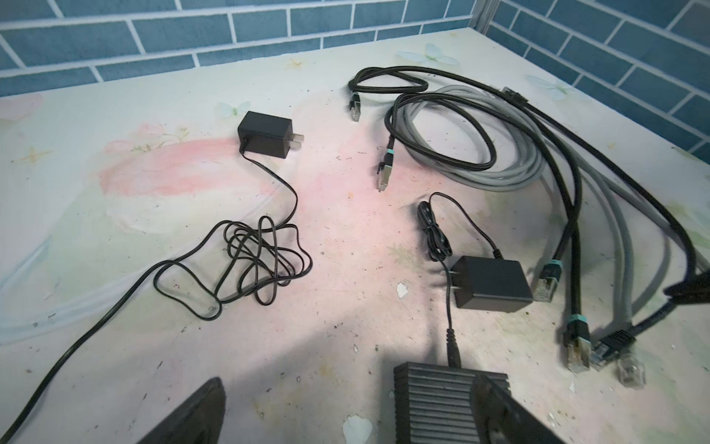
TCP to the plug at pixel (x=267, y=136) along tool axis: 22 centimetres
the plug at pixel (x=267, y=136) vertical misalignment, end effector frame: 6 centimetres up
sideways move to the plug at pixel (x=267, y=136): 8 centimetres to the left
